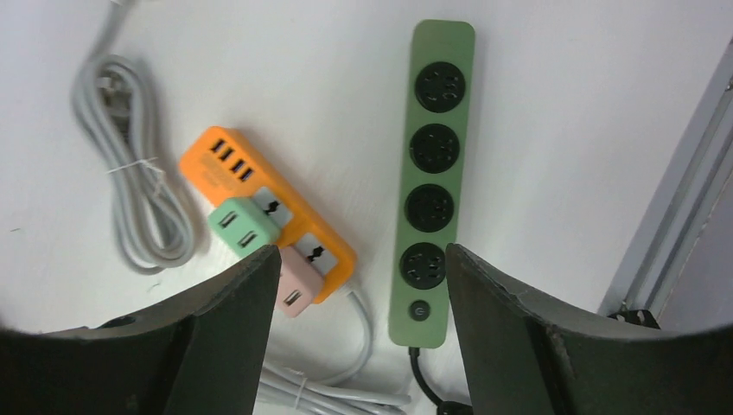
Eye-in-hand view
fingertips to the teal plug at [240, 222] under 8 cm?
no
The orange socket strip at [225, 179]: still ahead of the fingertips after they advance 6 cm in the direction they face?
yes
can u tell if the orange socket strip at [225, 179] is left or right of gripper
left
